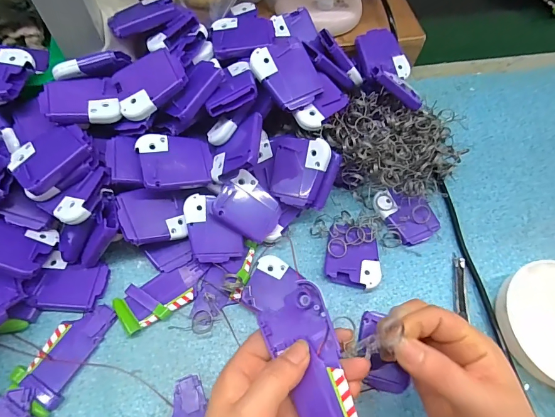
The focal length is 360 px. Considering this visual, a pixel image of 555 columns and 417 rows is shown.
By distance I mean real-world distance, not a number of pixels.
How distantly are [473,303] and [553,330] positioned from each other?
0.199 ft

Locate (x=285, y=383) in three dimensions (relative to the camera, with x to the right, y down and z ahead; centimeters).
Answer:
(0.5, 10.7, 21.9)

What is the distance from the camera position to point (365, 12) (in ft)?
1.43

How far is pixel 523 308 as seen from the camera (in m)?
0.31

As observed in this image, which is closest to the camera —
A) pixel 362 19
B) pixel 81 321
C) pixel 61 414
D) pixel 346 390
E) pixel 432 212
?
pixel 346 390

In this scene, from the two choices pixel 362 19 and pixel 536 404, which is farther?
pixel 362 19

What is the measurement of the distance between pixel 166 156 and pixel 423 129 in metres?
0.26

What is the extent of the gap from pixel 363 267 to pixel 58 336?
27.2cm

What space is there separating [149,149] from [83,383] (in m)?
0.20

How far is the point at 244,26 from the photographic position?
1.167 ft

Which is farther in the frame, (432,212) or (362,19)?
(362,19)

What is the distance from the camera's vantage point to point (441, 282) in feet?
1.14

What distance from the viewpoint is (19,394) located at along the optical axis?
0.883ft

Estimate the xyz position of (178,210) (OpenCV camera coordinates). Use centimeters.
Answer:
(-9.2, 0.2, 33.2)

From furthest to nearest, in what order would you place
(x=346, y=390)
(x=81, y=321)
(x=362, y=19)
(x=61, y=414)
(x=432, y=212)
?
(x=362, y=19)
(x=432, y=212)
(x=81, y=321)
(x=61, y=414)
(x=346, y=390)

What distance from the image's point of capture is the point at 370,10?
0.43 meters

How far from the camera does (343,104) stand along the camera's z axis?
337 millimetres

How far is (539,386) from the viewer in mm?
300

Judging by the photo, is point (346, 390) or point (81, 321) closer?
point (346, 390)

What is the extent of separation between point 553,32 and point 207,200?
626 mm

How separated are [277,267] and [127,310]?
0.445 ft

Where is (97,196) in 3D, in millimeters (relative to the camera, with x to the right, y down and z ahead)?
(-151, -10, 300)

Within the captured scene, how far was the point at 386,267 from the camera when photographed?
349 mm
